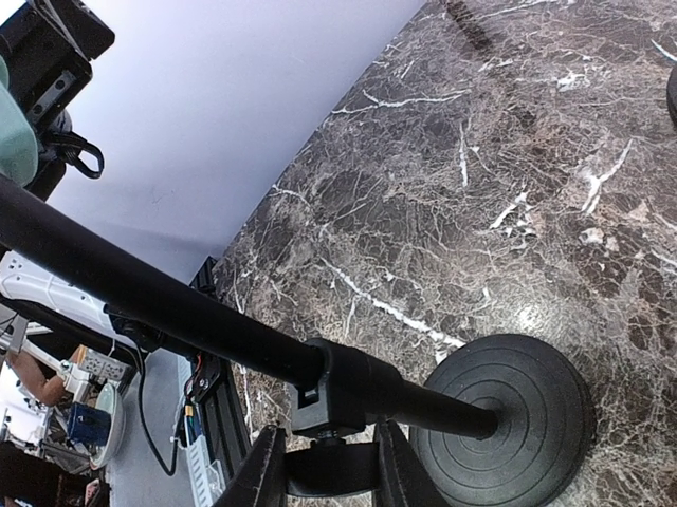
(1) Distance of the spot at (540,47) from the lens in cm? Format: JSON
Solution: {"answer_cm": 28.8}
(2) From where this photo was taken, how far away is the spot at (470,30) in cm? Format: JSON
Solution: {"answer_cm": 39.6}
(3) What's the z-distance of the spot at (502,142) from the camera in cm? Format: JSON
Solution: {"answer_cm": 27.7}
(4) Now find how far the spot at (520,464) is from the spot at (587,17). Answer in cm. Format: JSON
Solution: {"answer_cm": 40.3}
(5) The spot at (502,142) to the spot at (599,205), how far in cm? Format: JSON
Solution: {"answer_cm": 11.2}
